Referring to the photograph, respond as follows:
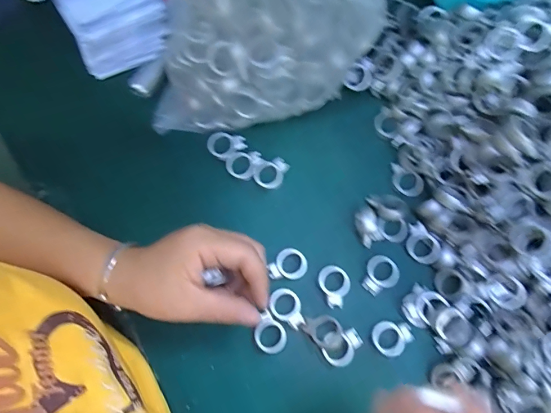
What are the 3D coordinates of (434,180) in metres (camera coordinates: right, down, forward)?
(0.143, -0.024, 0.339)

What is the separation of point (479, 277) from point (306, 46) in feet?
0.772

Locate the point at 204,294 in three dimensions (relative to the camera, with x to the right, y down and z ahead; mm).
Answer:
(-50, 62, 264)

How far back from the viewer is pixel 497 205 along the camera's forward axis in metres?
0.296

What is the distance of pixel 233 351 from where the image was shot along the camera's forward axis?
0.322 meters

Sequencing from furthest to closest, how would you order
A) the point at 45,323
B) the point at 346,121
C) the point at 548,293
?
the point at 346,121 > the point at 548,293 > the point at 45,323

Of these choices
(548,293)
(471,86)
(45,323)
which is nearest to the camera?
(45,323)

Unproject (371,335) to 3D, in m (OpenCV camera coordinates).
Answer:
(0.082, 0.110, 0.320)

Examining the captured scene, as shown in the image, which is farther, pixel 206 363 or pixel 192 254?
pixel 206 363

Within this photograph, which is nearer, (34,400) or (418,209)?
(34,400)

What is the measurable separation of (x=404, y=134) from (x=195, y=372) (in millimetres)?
286

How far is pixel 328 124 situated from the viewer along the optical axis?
1.233ft

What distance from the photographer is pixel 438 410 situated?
0.198 metres

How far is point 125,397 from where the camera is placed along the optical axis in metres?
0.242

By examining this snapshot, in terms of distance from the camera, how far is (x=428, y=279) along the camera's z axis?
333 millimetres

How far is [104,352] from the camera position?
0.813ft

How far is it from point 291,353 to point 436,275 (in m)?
0.144

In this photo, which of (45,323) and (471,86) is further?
(471,86)

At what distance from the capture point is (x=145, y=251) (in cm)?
27.8

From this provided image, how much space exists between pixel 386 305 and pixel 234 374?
0.471ft

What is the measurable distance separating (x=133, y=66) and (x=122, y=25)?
0.053 metres

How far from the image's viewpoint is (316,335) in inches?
12.58

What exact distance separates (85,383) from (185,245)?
0.101m
